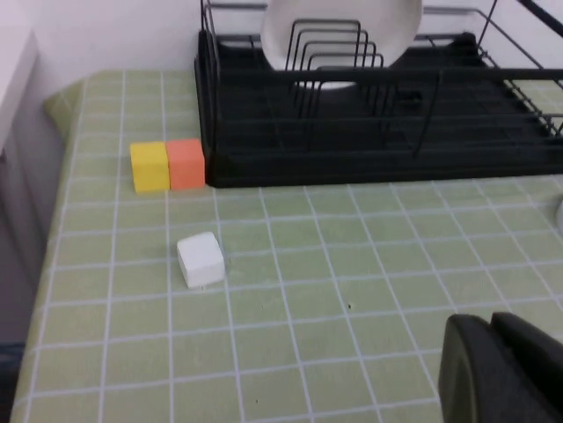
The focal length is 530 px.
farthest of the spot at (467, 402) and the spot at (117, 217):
The spot at (117, 217).
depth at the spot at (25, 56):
650 millimetres.
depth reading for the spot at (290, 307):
441 millimetres.
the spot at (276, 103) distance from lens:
646 millimetres.
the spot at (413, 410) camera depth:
381 millimetres.
